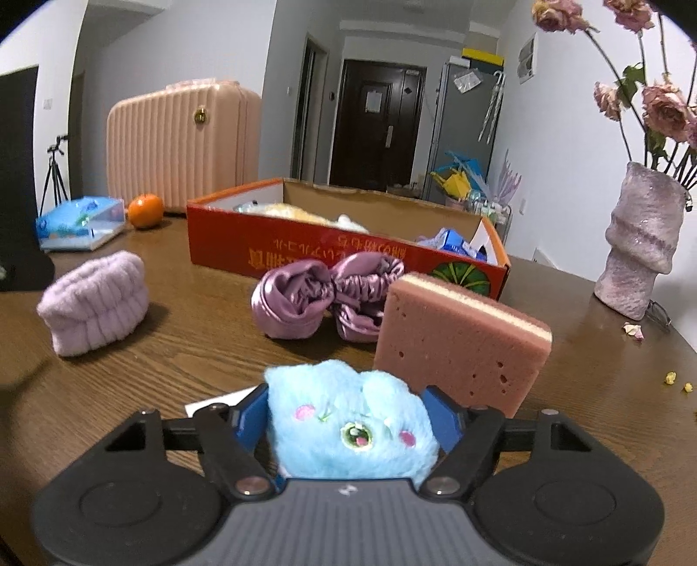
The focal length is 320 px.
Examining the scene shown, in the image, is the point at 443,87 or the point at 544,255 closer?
the point at 544,255

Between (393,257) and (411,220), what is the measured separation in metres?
0.236

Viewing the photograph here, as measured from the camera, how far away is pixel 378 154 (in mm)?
4303

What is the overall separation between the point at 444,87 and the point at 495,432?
3093mm

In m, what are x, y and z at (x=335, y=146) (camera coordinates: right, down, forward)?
(-0.215, -2.486, 4.361)

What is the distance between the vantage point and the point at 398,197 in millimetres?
457

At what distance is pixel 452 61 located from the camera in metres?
2.110

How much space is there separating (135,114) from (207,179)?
21.9cm

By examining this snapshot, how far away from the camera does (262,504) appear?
50 mm

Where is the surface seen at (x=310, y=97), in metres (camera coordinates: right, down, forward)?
(-0.478, -2.637, 3.289)

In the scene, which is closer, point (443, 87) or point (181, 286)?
point (181, 286)

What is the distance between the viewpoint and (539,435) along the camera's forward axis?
0.072 metres

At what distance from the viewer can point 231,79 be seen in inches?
84.18

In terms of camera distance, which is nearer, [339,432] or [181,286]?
[339,432]

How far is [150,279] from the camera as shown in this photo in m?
0.302

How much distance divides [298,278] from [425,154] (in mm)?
4688

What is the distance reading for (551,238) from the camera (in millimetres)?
1165

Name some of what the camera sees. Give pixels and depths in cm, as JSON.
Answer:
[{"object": "counter", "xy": [174, 348], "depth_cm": 21.7}, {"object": "blue plush toy", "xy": [349, 429], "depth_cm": 11.0}]
